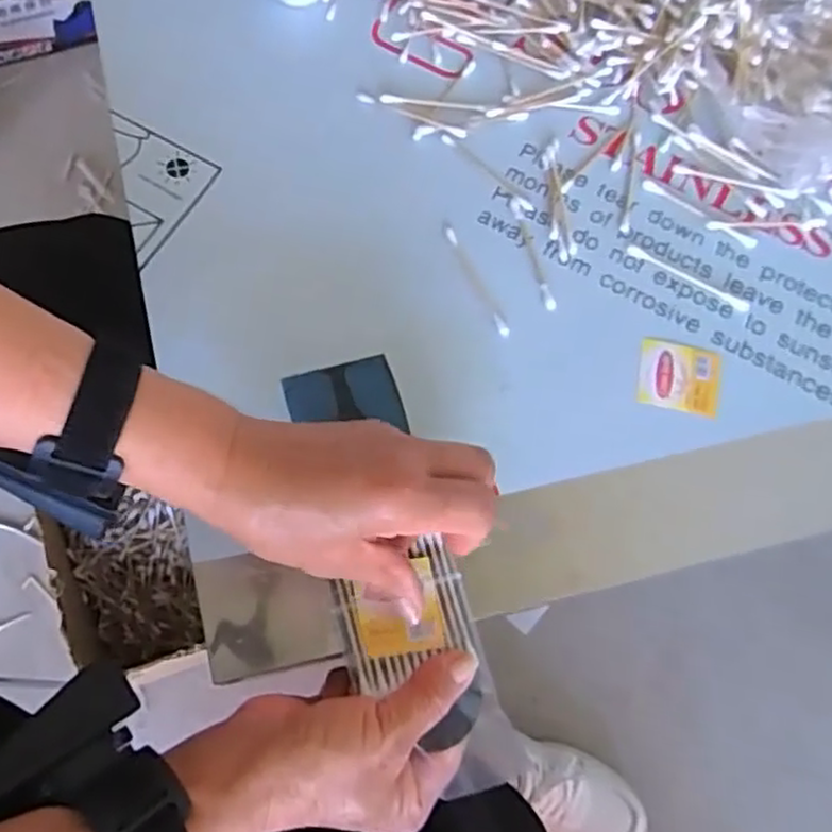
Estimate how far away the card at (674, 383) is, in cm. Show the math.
Edge pixels: (638, 370), (720, 388)
True size: about 4.6 cm
Apparent size = sqrt((720 - 638)^2 + (388 - 370)^2) = 84 px
Focal length: about 750 px
Distance = focal length * true size / apparent size = 750 * 4.6 / 84 = 41.1 cm
